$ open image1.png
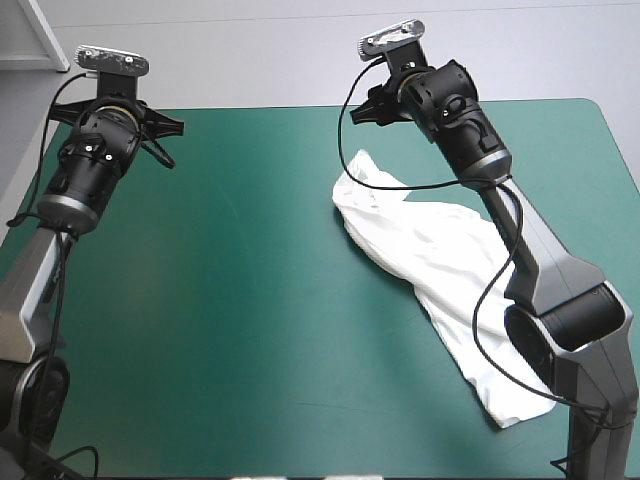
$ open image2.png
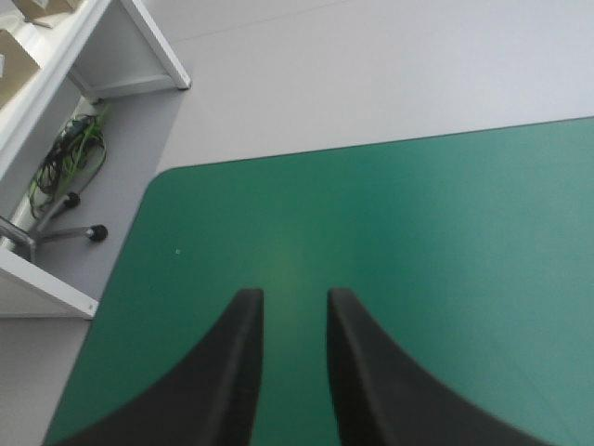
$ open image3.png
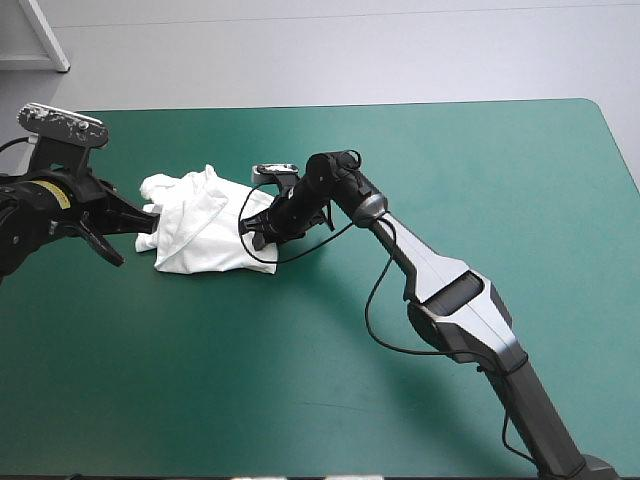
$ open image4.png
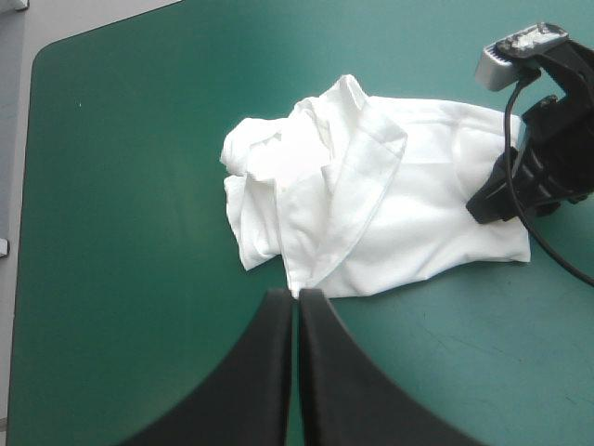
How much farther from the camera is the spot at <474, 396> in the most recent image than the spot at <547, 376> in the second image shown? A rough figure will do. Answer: 5 centimetres
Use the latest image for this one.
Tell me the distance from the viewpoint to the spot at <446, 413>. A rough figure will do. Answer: approximately 38 centimetres
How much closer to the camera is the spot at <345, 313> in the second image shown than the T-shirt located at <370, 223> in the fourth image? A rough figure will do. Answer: 31 centimetres
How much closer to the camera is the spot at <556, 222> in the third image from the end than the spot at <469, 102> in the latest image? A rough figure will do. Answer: 9 centimetres
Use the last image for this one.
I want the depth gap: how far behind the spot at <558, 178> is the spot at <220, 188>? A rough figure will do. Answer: approximately 17 centimetres
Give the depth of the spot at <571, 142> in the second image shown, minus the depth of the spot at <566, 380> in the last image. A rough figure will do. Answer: 6 centimetres
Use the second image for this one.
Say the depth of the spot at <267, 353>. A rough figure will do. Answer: approximately 40 centimetres
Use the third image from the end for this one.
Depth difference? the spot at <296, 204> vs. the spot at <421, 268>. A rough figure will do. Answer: approximately 9 centimetres
